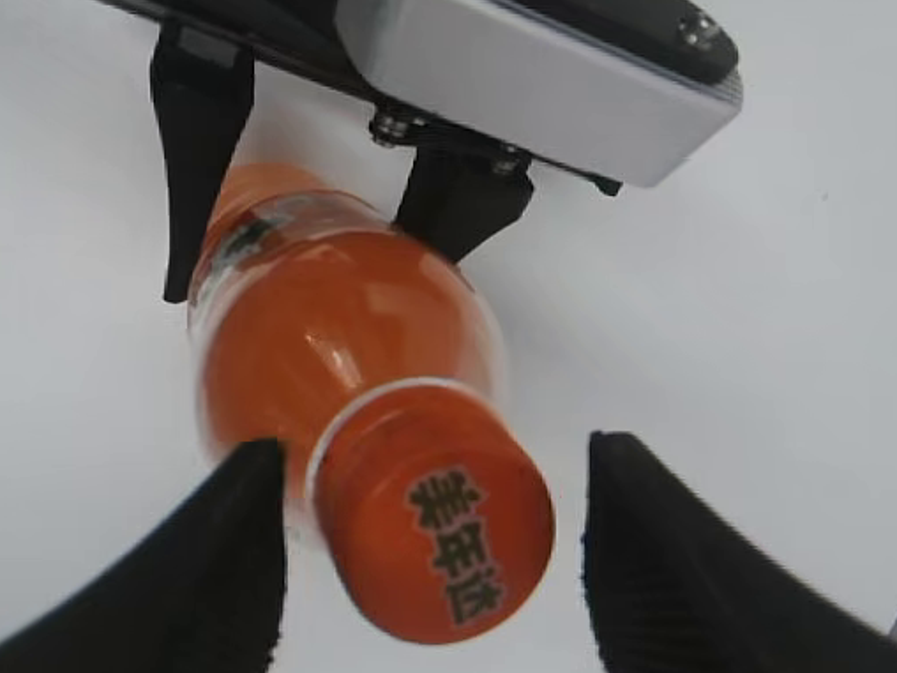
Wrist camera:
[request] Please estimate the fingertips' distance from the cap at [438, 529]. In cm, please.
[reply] 1.0 centimeters
